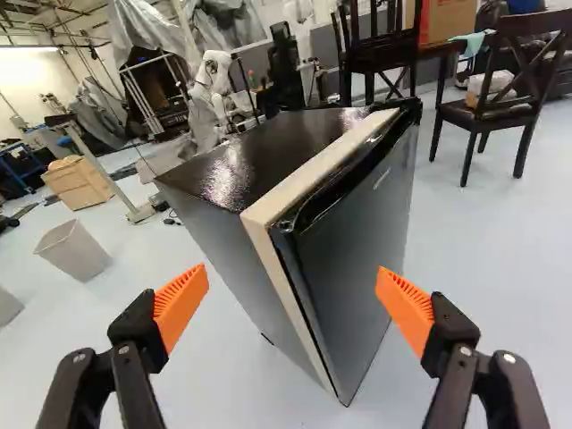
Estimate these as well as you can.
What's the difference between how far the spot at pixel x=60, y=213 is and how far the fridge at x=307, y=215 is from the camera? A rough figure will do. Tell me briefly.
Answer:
Around 264 cm, I think.
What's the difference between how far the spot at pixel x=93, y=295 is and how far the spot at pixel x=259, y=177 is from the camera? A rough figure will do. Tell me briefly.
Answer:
Around 103 cm, I think.
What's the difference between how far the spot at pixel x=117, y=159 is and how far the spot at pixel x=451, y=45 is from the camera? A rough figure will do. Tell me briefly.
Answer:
Around 312 cm, I think.
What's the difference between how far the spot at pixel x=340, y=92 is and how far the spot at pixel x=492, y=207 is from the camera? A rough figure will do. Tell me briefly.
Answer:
Around 123 cm, I think.
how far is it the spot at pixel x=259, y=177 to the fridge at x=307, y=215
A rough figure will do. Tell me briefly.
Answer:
I get 14 cm.
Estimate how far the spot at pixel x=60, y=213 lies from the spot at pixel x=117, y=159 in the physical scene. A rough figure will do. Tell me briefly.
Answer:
That's roughly 248 cm.
